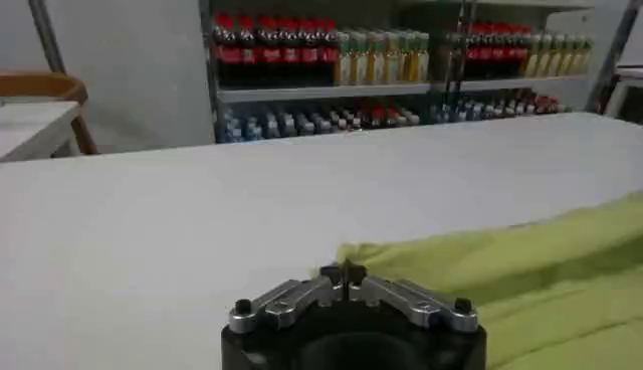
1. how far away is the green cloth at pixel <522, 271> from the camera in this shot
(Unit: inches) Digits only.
10.1
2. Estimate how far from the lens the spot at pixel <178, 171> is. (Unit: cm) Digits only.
45.6
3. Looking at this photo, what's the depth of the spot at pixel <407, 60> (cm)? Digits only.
139.0
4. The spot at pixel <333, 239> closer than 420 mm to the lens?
yes
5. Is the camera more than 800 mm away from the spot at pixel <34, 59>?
yes
